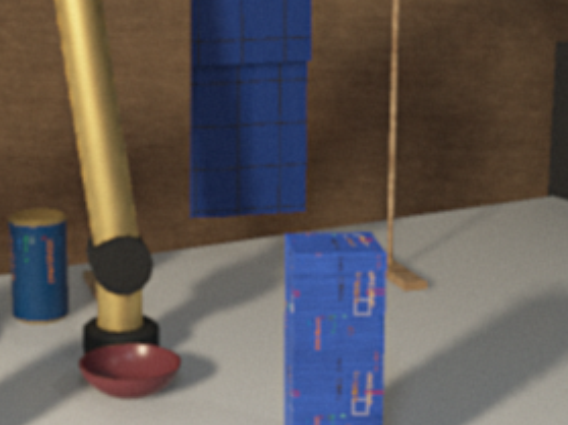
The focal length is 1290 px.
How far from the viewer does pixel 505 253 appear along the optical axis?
5.768 feet

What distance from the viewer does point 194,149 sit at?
155.4cm

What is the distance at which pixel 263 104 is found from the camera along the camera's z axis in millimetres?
1566

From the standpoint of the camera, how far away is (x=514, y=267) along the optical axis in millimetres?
1693

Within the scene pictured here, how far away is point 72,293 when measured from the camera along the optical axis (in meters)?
1.56

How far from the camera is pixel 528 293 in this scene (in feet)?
5.20

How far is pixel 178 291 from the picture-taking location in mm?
1574
